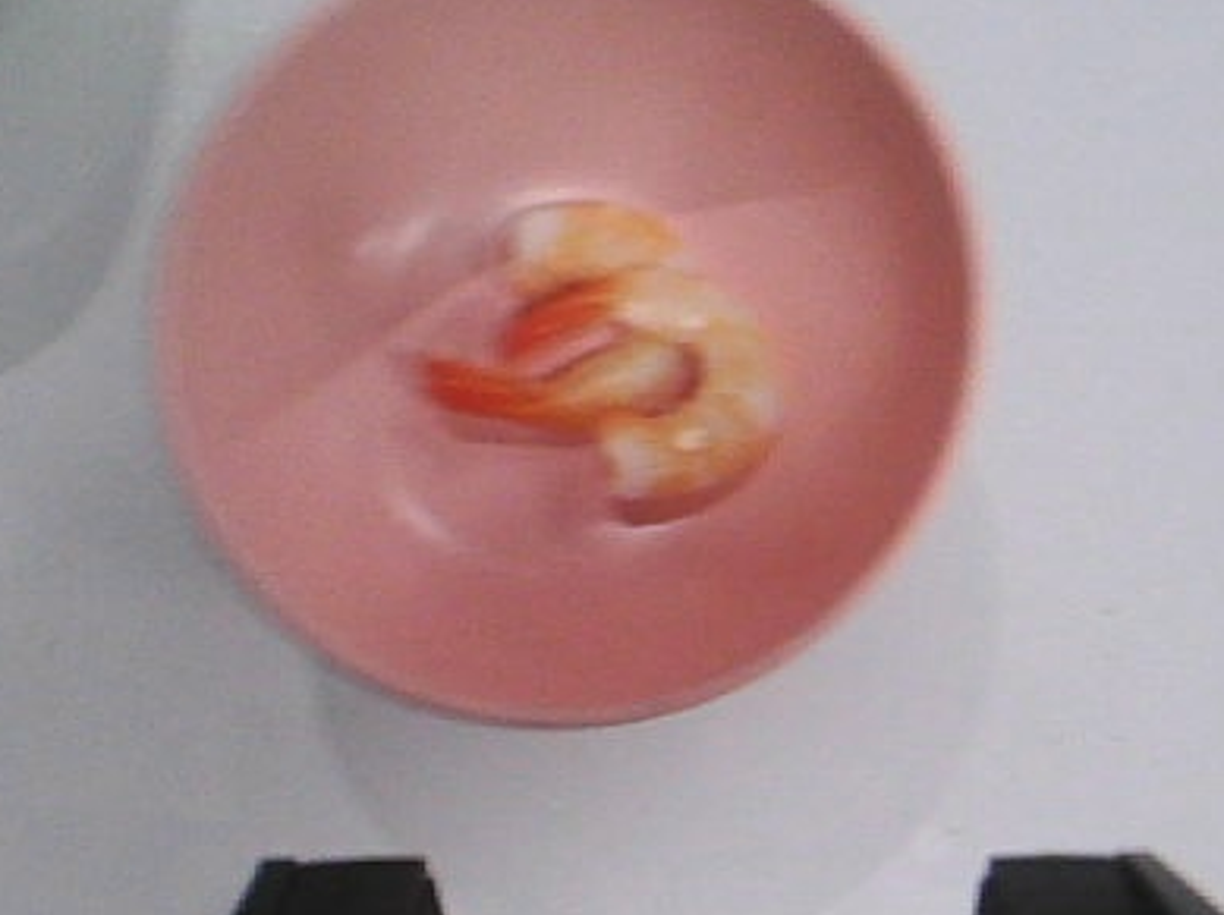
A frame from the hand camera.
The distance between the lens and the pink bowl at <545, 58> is 28.5 cm.
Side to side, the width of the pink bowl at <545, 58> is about 12.7 cm.
